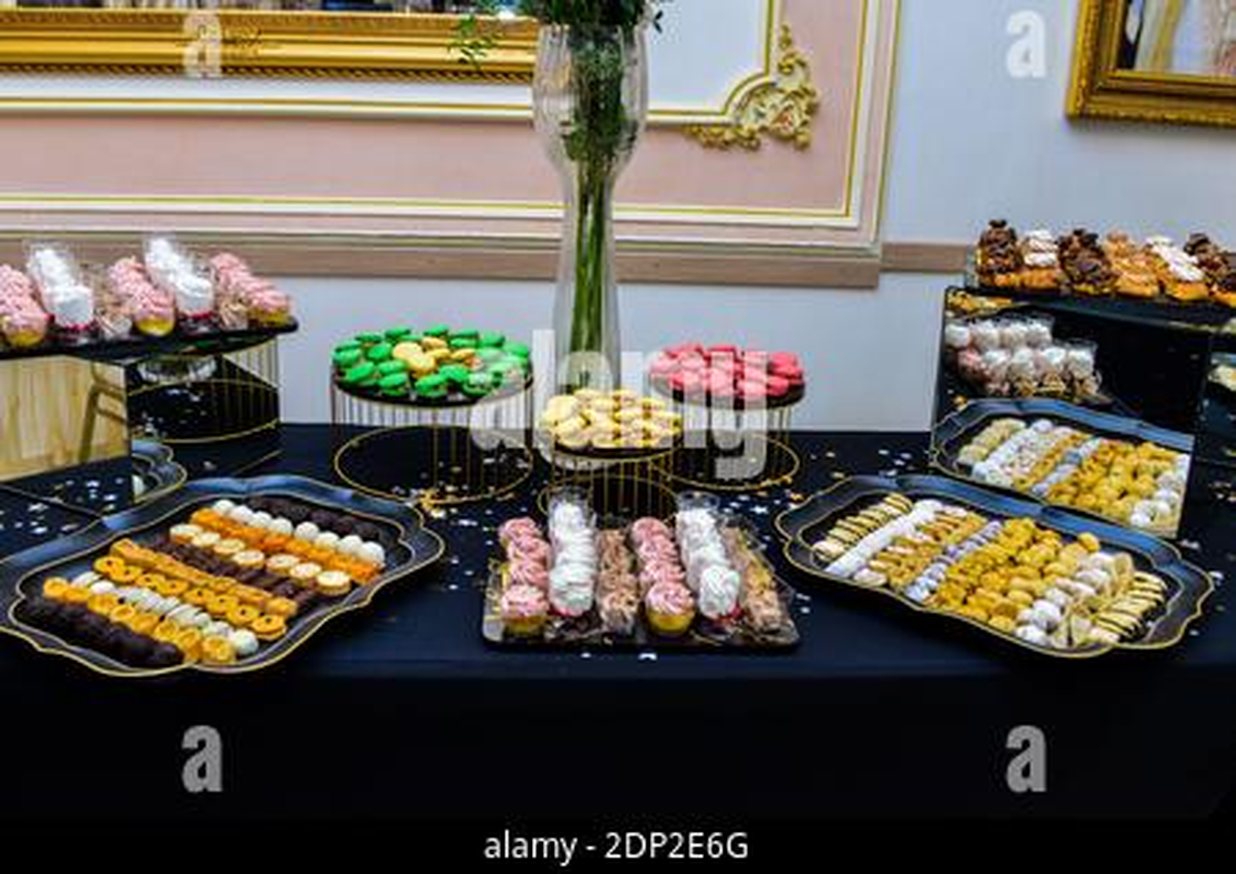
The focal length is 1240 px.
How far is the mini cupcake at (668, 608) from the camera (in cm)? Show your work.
Edges: (668, 580), (668, 636)
True span: about 6.7 cm
Span in pixels = 636 - 580 = 56 px
Distance from the camera = focal length * true span / span in pixels = 1240 * 6.7 / 56 = 148.4 cm
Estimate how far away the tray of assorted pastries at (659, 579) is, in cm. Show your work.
Edges: (485, 587), (786, 591)
True span: about 37.3 cm
Span in pixels = sqrt((786 - 485)^2 + (591 - 587)^2) = 301 px
Distance from the camera = focal length * true span / span in pixels = 1240 * 37.3 / 301 = 153.7 cm
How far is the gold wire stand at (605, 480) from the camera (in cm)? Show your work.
Edges: (538, 479), (673, 488)
True span: about 20.9 cm
Span in pixels = sqrt((673 - 538)^2 + (488 - 479)^2) = 135 px
Distance from the camera = focal length * true span / span in pixels = 1240 * 20.9 / 135 = 192.0 cm
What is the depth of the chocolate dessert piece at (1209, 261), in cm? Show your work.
Edges: (1192, 233), (1227, 279)
True span: about 9.5 cm
Span in pixels = sqrt((1227 - 1192)^2 + (279 - 233)^2) = 58 px
Distance from the camera = focal length * true span / span in pixels = 1240 * 9.5 / 58 = 203.1 cm
